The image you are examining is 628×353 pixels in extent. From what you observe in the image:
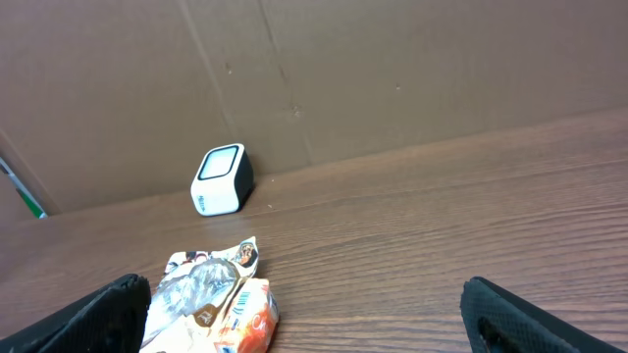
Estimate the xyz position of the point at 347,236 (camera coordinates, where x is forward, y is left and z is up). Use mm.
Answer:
(417, -48, -81)

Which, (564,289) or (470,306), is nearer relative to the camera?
(470,306)

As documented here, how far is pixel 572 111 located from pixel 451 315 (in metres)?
0.467

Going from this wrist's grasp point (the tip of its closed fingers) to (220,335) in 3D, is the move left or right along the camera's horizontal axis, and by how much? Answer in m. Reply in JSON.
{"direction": "left", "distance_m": 0.076}

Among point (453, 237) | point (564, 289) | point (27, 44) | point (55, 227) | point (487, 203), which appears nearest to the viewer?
point (564, 289)

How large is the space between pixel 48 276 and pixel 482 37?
84.3 centimetres

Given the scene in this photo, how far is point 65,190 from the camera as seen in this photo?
847 mm

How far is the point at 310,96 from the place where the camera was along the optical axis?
60.1cm

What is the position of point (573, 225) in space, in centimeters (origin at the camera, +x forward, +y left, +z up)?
(32.7, -27.2, -5.2)

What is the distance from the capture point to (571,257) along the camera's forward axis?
11.55 inches

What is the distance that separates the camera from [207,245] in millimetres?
497

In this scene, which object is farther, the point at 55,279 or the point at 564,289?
the point at 55,279

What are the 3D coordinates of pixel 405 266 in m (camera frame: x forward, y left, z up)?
(0.343, -0.102, -0.098)

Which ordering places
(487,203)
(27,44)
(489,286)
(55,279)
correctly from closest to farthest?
(489,286) < (487,203) < (55,279) < (27,44)

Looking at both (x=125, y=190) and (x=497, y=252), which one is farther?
(x=125, y=190)

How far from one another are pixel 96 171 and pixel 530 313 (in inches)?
36.74

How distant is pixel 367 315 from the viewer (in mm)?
302

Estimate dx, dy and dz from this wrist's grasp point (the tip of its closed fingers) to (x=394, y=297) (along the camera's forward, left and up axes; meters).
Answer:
(0.217, -0.082, -0.085)

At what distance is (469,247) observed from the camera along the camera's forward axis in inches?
13.44

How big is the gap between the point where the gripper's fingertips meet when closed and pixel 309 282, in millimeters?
282

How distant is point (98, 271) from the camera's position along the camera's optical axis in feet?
1.716

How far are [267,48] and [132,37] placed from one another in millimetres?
271

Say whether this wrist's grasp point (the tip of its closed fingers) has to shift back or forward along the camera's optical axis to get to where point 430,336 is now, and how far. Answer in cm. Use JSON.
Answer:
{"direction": "forward", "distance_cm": 17.0}

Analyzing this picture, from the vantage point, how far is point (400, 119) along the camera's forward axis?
0.590m

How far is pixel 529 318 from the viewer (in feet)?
0.225

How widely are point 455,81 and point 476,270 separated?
1.160 ft

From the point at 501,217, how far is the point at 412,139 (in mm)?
265
